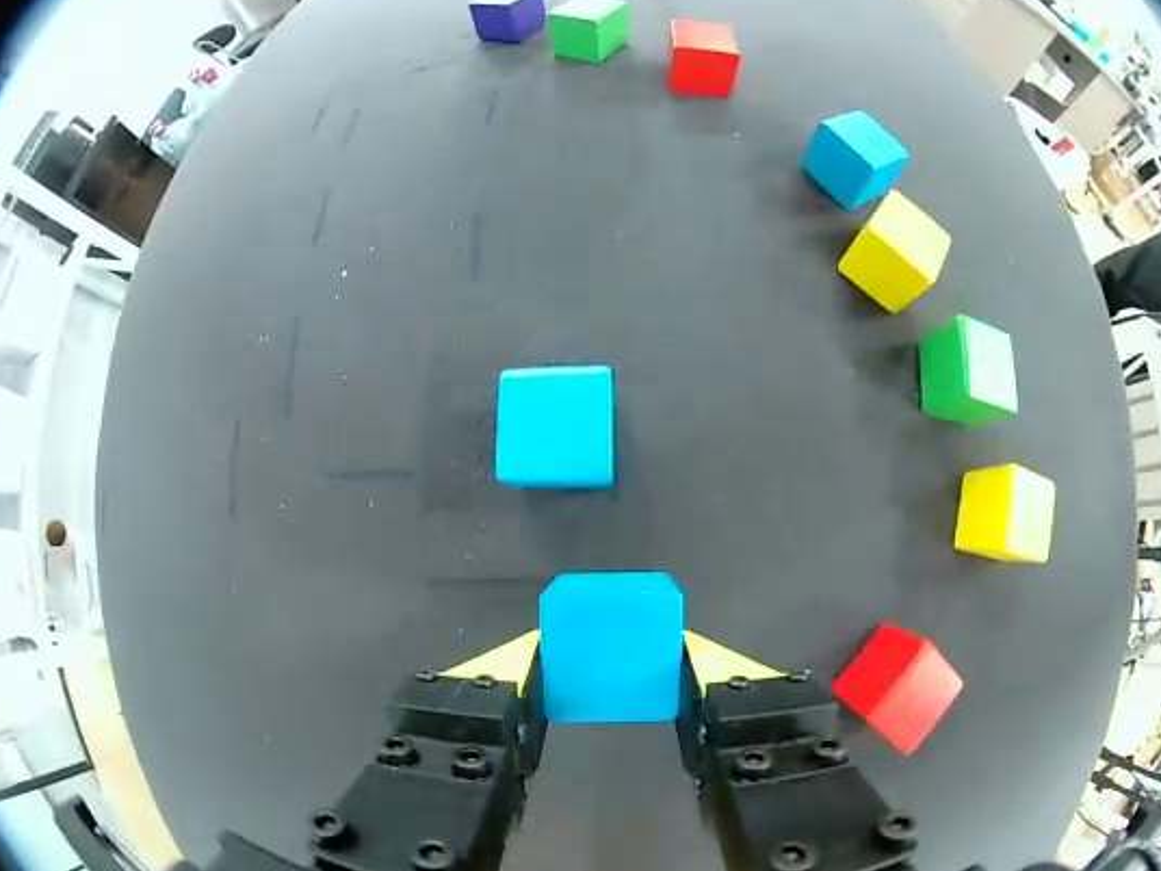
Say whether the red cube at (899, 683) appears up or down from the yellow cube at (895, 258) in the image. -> down
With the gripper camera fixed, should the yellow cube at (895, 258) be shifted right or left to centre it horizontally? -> left
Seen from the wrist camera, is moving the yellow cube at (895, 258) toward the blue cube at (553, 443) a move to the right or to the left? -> left
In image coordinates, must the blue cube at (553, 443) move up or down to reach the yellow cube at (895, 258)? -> up
